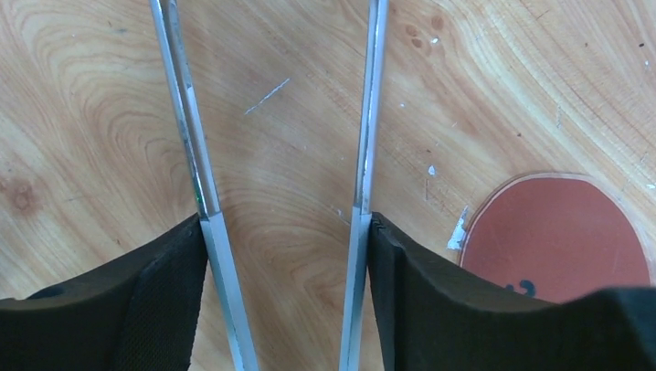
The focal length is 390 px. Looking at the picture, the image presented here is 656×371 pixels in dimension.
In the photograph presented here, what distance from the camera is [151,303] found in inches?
3.49

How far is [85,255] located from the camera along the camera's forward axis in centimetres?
15.0

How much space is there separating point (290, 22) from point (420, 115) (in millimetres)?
63

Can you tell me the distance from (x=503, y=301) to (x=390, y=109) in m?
0.098

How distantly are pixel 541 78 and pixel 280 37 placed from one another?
105 mm

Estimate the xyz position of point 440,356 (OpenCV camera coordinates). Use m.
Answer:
(0.020, 0.030, 0.071)

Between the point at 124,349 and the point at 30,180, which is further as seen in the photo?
the point at 30,180

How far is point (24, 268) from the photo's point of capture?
0.148 m

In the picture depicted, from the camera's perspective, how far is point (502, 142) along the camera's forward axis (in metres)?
0.159

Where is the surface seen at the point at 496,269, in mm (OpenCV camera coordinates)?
(67, 33, 161)

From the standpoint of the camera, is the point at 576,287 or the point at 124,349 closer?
the point at 124,349

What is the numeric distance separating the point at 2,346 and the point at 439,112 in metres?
0.147

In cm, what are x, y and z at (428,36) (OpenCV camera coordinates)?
(3.9, -5.9, 15.5)

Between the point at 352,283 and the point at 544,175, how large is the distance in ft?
0.287

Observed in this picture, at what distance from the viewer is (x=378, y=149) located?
6.14 inches

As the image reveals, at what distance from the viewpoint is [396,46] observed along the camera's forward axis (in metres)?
0.155

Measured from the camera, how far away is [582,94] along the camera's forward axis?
0.528 ft

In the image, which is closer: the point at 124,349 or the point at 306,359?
the point at 124,349

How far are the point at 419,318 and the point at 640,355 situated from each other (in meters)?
0.050

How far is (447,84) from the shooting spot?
15.7cm

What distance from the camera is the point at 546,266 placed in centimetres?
16.3
